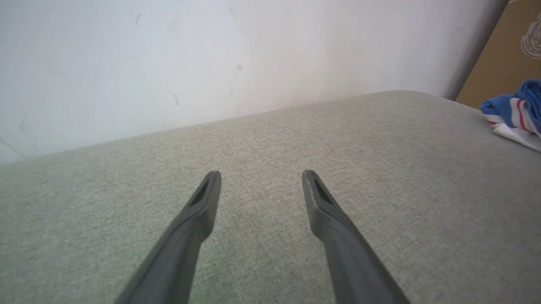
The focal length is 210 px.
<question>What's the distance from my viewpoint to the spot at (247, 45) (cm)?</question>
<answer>38.8 cm.</answer>
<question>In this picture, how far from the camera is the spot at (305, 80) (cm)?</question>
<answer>49.1 cm.</answer>
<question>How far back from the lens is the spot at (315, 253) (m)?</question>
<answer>0.125 m.</answer>
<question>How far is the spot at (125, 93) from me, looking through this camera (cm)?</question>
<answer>34.0 cm.</answer>
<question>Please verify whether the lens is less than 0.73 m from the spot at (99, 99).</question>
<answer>Yes.</answer>
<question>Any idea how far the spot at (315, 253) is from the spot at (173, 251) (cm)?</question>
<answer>9.0 cm.</answer>
